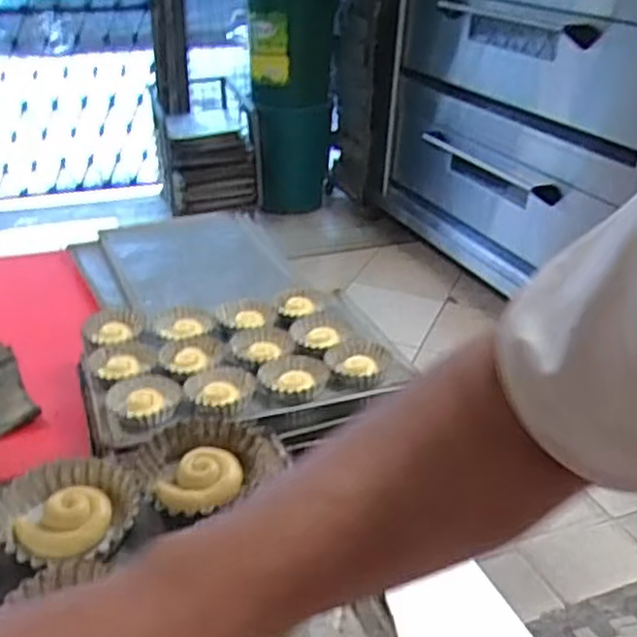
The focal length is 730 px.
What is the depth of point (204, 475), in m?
0.547
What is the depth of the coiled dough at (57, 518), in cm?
52.4
